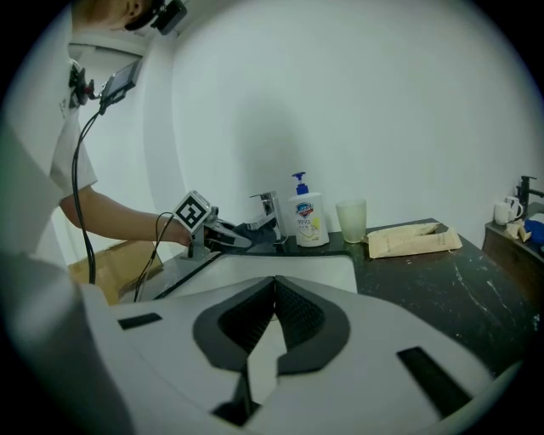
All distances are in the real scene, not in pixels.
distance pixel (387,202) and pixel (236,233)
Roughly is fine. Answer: That's roughly 0.46 m.
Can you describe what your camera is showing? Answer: A person works with a handheld device bearing a black-and-white marker at a dark countertop by a plain pale wall, where a pump bottle, a cup and a beige packet sit beside a white basin.
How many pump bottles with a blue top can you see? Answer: Just one.
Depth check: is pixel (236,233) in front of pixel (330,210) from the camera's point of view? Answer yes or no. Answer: Yes.
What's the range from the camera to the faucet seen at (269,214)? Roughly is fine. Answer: Roughly 0.37 m.
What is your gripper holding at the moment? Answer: Nothing, it's empty.
